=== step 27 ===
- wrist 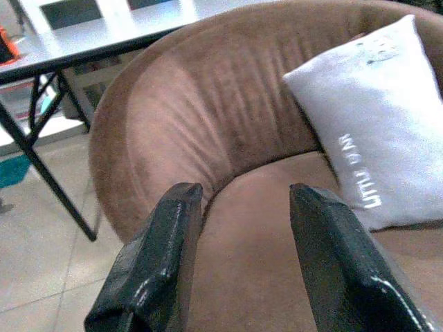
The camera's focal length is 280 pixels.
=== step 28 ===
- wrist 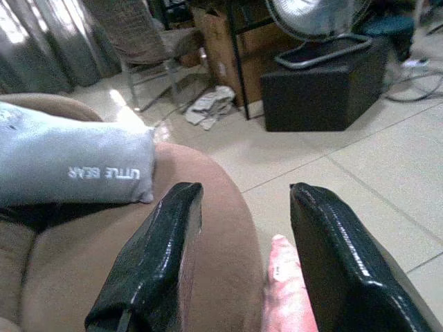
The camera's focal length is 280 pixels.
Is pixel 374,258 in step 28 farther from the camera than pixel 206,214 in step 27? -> no
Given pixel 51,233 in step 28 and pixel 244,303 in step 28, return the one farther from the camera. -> pixel 51,233 in step 28
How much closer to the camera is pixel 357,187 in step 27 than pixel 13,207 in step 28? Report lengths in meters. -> 0.094m
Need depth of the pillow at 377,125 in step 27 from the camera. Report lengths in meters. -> about 0.499m
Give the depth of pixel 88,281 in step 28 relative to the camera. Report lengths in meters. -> about 0.471m
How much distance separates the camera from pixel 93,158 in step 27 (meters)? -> about 0.504m
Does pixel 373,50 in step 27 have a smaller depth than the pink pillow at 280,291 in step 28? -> no
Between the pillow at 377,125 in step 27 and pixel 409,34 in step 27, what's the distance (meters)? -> about 0.212m
